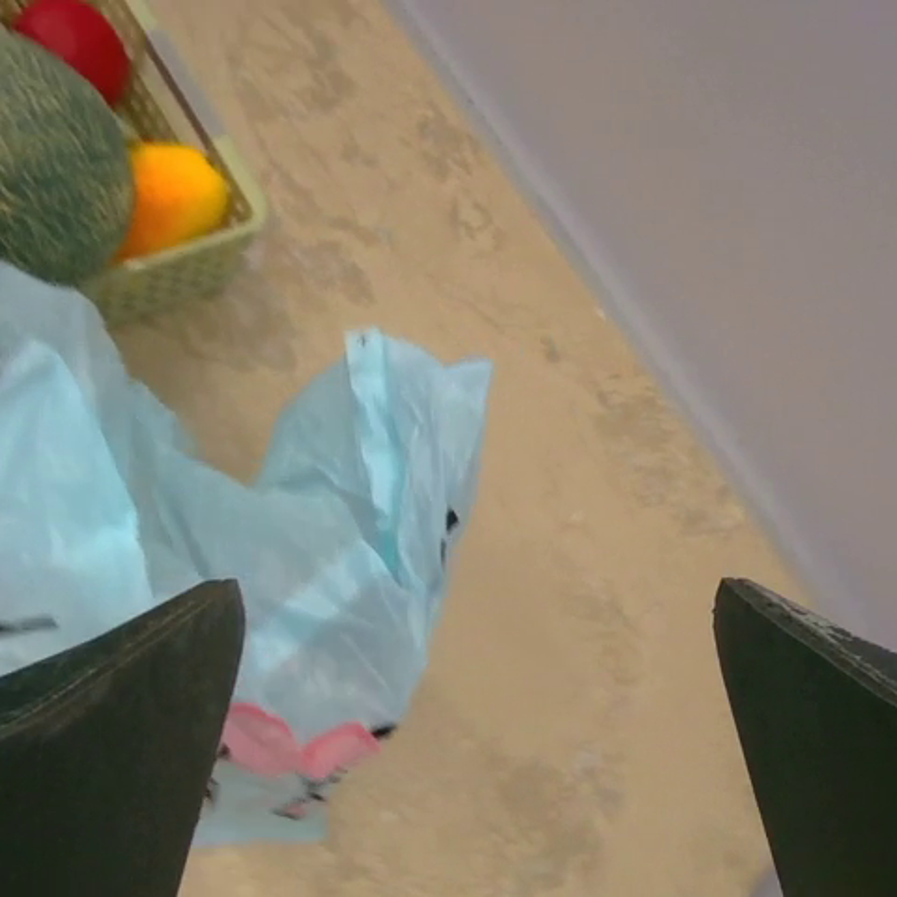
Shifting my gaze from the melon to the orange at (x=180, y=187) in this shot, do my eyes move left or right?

right

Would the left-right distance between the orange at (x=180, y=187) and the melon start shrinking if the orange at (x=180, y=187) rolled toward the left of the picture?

yes

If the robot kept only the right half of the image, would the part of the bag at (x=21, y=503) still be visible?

no

